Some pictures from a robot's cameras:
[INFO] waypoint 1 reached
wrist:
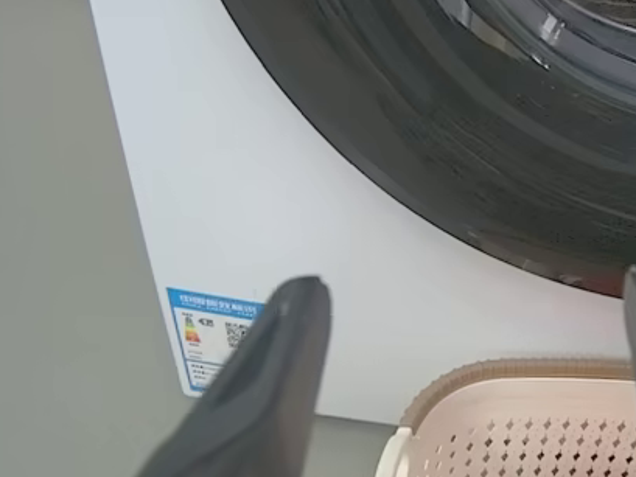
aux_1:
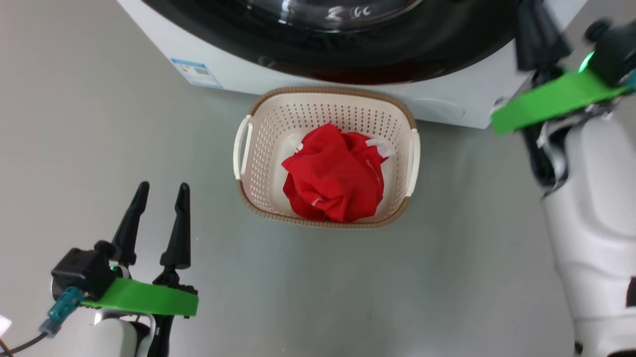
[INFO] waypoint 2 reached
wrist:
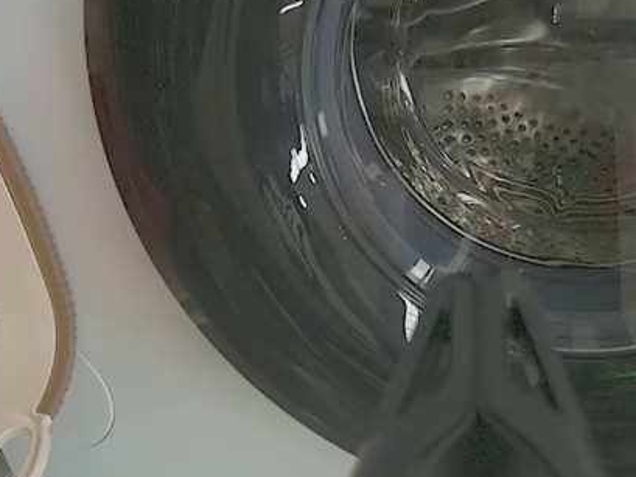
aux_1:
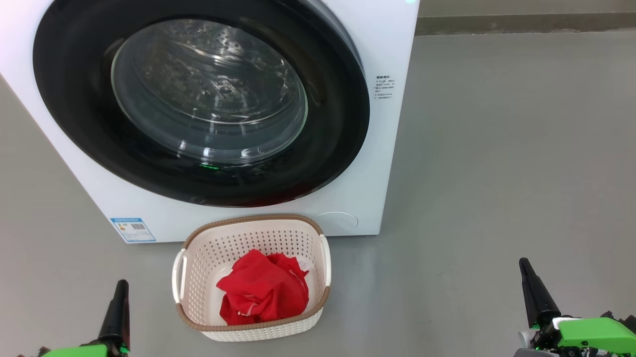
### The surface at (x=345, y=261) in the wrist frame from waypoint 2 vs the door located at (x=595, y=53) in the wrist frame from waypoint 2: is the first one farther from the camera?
Yes.

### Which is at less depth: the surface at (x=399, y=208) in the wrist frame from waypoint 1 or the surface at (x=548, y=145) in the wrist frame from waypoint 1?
The surface at (x=548, y=145) in the wrist frame from waypoint 1.

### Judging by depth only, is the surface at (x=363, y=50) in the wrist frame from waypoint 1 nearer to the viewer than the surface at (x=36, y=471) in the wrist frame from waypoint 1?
Yes.

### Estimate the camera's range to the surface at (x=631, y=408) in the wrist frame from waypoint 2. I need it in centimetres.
38.5 cm.

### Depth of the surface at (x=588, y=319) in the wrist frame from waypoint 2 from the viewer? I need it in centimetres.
40.0 cm.

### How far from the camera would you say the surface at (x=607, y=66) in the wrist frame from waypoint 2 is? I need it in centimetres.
34.0 cm.

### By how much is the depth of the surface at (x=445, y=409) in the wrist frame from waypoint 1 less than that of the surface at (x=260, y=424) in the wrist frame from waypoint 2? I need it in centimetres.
8.0 cm.

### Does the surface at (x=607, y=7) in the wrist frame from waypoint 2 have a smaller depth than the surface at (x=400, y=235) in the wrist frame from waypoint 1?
Yes.

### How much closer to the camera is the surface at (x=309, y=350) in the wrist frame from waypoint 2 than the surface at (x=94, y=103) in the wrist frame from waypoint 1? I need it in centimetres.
38.5 cm.

